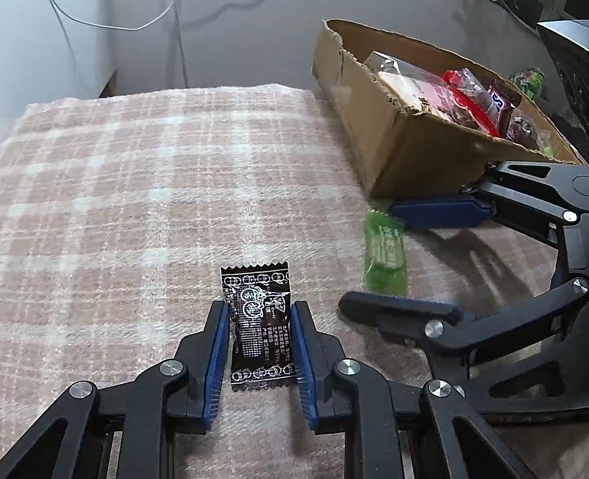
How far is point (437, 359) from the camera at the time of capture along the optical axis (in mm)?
92

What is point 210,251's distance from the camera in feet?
0.460

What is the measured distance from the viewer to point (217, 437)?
3.62 inches

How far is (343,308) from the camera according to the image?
13.2 centimetres

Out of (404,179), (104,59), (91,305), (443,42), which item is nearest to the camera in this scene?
(91,305)

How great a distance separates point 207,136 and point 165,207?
0.214ft

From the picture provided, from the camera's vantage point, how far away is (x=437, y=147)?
0.147 meters

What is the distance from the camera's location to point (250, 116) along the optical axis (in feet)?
0.686

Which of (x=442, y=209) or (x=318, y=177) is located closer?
(x=442, y=209)

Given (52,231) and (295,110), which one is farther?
(295,110)

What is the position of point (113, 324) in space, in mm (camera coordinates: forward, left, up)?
(109, 76, -37)

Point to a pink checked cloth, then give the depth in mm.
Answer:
[127,199], 147 mm

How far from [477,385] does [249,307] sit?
0.289 ft

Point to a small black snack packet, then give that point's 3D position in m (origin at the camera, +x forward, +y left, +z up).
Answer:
(259, 326), at (0.114, 0.013, -0.034)

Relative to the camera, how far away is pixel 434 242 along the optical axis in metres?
0.172

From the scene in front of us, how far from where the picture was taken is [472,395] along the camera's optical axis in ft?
0.228

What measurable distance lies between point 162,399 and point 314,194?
13.6 centimetres

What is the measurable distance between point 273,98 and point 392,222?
0.461ft

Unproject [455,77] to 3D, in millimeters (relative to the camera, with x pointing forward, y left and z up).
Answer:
(184, -126, 120)
